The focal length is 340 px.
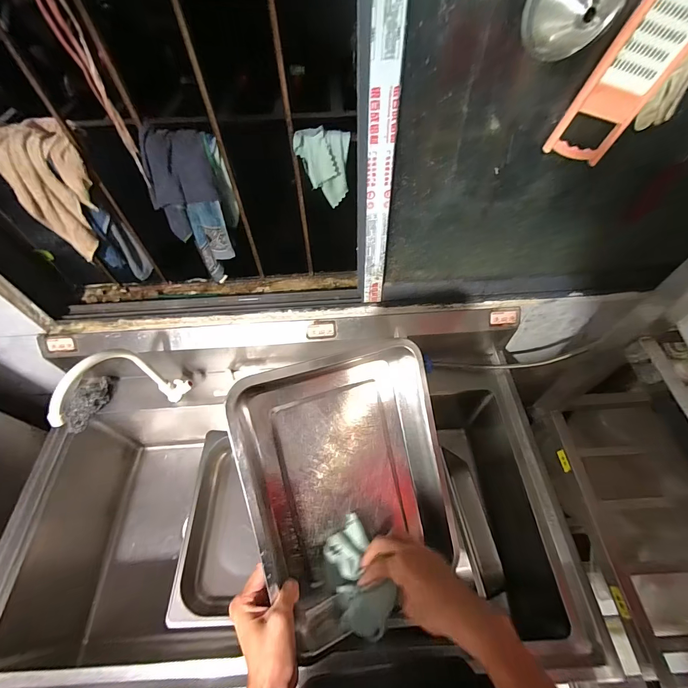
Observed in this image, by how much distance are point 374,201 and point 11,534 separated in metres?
1.04

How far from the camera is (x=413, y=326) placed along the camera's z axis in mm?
1047

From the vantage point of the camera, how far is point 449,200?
2.048ft

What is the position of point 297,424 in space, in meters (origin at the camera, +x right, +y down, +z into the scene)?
(-0.061, 0.108, 0.448)

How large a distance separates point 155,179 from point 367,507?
0.70m

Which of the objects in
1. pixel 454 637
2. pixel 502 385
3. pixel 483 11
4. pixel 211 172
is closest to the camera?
pixel 454 637

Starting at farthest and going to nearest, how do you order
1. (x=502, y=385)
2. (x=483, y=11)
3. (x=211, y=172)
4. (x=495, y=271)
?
(x=502, y=385), (x=495, y=271), (x=211, y=172), (x=483, y=11)

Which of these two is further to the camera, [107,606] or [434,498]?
[107,606]

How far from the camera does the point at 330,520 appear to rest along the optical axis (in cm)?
46.1

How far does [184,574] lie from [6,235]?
2.718 feet

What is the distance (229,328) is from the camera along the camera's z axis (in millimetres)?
840

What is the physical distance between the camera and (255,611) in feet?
1.23

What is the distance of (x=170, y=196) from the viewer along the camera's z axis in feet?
2.21

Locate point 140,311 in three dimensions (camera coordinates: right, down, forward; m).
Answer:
(-0.523, -0.082, 0.864)

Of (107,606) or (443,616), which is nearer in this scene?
(443,616)

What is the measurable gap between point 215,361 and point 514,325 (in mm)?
797

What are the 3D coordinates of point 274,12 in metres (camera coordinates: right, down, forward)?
(-0.101, -0.481, 0.487)

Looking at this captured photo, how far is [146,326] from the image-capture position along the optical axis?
2.751 ft

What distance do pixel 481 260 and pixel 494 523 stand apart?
70.5 cm

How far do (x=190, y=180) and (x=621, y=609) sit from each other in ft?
3.64

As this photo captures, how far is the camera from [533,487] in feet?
2.47

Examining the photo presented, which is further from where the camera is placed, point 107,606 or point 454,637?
point 107,606

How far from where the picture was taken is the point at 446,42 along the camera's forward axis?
44.8cm
